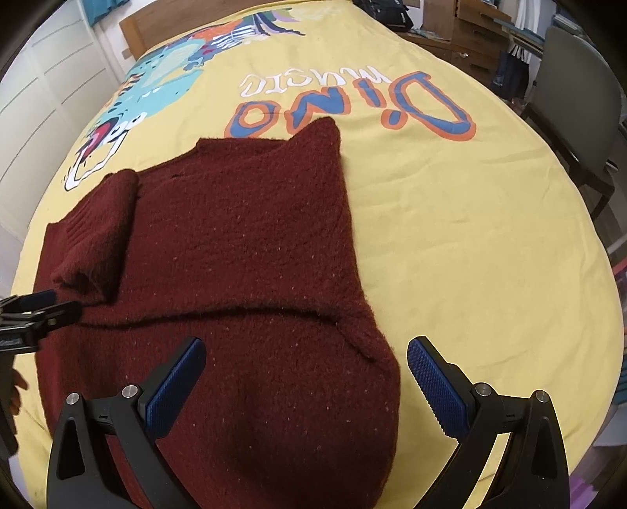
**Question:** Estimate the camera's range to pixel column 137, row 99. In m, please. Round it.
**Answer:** 0.49 meters.

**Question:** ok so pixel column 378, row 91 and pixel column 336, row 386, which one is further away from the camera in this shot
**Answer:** Pixel column 378, row 91.

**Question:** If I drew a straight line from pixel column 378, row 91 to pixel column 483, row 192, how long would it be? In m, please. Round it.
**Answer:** 0.23 meters.

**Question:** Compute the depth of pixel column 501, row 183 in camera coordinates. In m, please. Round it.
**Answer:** 0.20 meters.

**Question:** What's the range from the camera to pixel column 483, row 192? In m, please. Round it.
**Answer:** 0.20 meters.

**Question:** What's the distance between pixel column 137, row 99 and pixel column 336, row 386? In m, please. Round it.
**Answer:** 0.91 meters.

